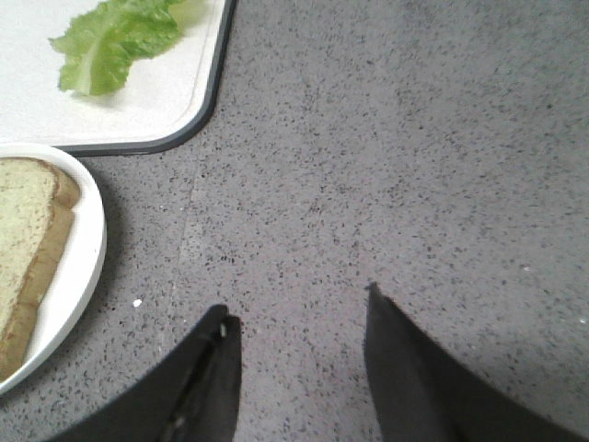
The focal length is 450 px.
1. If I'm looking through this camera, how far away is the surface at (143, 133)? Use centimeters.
32.9
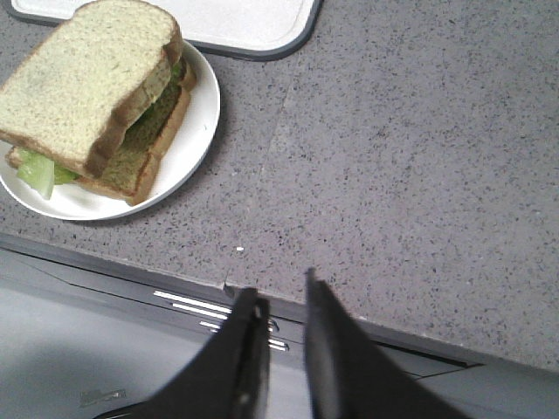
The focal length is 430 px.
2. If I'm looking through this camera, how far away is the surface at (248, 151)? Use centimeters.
34.0
